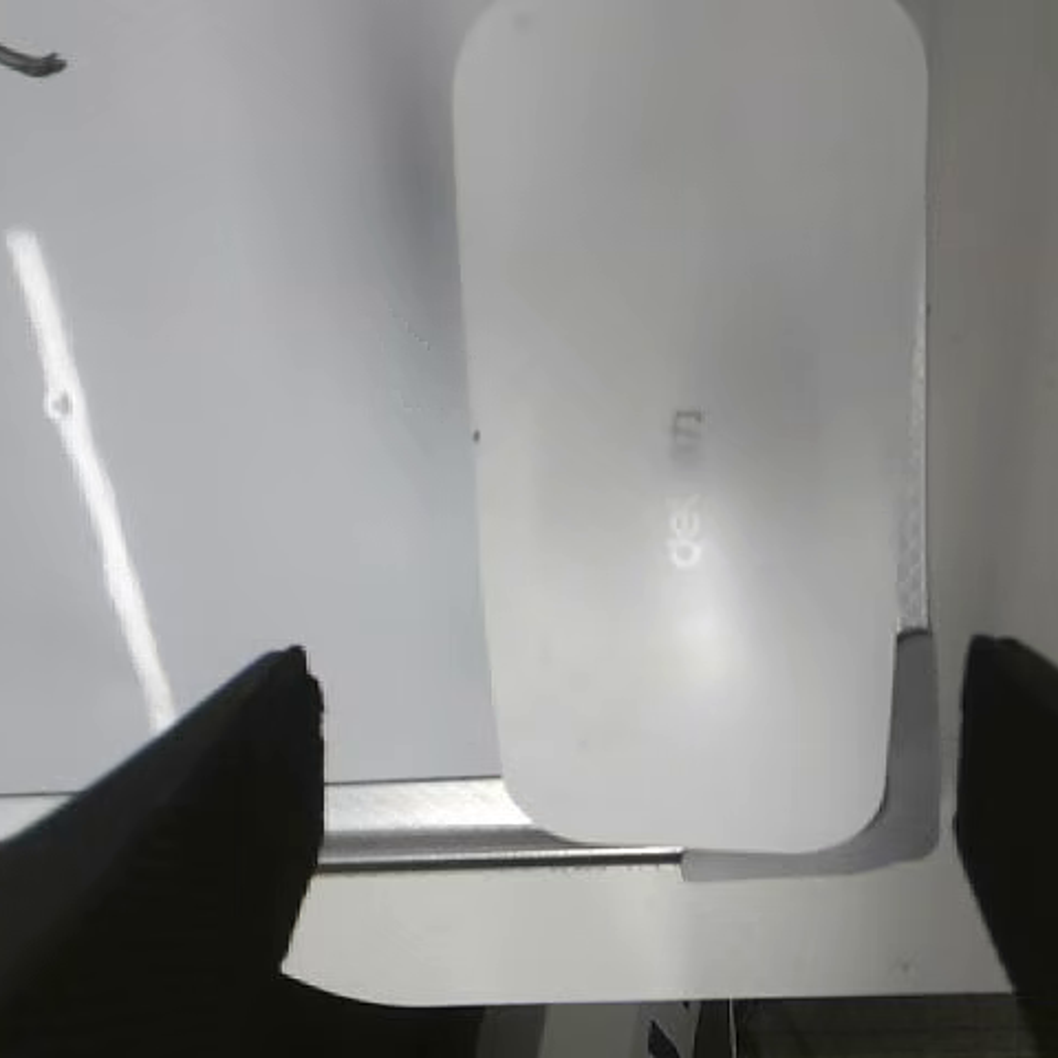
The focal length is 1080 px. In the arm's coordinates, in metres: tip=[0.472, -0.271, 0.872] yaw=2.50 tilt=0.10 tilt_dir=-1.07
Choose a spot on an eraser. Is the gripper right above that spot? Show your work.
Eraser: at (699, 419)
Going straight down, the gripper lands at: (657, 549)
Error right in the image ≈ 0.006 m
Error up in the image ≈ 0.020 m
Image right, in the arm's axes = (cos(yaw), sin(yaw)) = (cos(2.50), sin(2.50)) = (-0.801, 0.598)
Image up, in the arm's axes = (-sin(yaw), cos(yaw)) = (-0.598, -0.801)
Move = error right × image right + error up × image up = 0.006 × (-0.801, 0.598) + 0.020 × (-0.598, -0.801) = (-0.017, -0.012) m
Goal = tip + move = (0.472, -0.271) + (-0.017, -0.012) = (0.455, -0.283) m
Length of the move = √((-0.017)² + (-0.012)²) = 0.021 m
Lined up (within 0.02 m)? 0.021 ≥ 0.02, so no
